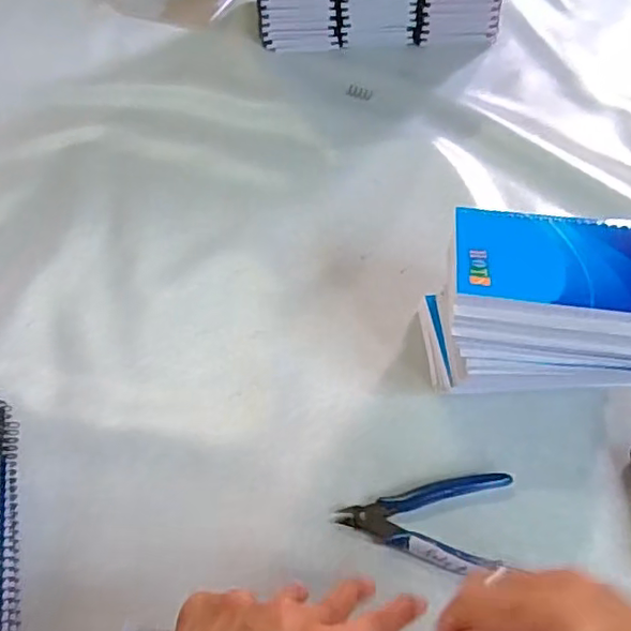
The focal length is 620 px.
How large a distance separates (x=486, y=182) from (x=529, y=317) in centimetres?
25.5

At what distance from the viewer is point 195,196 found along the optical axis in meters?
0.59

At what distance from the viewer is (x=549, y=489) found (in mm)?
436

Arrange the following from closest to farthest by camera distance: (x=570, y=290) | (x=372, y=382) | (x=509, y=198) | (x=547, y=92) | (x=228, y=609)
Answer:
1. (x=228, y=609)
2. (x=570, y=290)
3. (x=372, y=382)
4. (x=509, y=198)
5. (x=547, y=92)

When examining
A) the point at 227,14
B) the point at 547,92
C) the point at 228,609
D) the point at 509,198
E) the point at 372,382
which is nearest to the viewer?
the point at 228,609

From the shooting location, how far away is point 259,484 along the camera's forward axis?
0.43m

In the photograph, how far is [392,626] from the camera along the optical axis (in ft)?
1.02

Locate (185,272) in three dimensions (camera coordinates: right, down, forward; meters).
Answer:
(-0.116, -0.039, 0.542)

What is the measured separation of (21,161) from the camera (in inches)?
25.25

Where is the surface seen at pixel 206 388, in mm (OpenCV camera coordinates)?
(-85, 56, 478)

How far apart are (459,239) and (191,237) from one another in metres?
0.26

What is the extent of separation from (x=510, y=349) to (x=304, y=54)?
20.29 inches

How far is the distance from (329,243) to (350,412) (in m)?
0.17

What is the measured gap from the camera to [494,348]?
1.350 ft

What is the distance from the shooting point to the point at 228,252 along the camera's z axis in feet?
1.82

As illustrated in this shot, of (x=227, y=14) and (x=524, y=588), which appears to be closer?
(x=524, y=588)

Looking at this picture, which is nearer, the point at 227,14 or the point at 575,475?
the point at 575,475

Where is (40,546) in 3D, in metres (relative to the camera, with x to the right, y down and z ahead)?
(-0.180, 0.151, 0.399)

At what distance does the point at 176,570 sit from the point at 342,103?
52.2 cm

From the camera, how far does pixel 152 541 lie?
0.41m

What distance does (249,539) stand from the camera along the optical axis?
41.1cm

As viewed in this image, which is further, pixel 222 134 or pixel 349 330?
pixel 222 134

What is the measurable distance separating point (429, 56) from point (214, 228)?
390 mm
